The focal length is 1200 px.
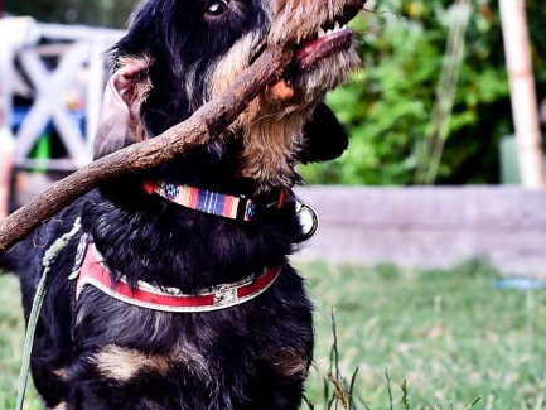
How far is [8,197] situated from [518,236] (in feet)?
18.0

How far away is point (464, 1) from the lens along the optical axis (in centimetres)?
1053

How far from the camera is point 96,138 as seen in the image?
9.53 feet

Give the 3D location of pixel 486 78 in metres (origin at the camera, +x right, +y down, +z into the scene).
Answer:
(1.88, -1.12, 10.80)

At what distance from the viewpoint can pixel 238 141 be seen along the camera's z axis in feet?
9.60

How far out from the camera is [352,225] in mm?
9674

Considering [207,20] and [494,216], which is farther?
[494,216]

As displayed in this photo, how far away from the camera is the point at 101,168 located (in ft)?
8.64

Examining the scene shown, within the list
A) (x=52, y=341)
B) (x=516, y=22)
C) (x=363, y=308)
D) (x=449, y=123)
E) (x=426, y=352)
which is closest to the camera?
(x=52, y=341)

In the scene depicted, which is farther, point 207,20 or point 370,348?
point 370,348

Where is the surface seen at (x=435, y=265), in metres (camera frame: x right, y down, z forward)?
(1.23, 0.46, 9.25)

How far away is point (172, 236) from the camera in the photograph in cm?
287

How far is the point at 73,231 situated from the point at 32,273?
0.38 meters

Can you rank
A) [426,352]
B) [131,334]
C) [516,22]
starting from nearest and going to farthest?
[131,334] → [426,352] → [516,22]

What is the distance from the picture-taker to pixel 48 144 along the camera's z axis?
47.3 feet

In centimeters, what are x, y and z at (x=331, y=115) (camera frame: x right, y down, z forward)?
(15, -24, 319)

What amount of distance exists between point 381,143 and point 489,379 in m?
6.22

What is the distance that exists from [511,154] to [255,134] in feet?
26.9

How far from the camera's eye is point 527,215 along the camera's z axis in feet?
28.8

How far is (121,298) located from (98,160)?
36 cm

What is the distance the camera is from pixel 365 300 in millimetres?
7224

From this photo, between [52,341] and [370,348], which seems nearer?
[52,341]

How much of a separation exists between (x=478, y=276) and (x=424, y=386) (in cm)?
379
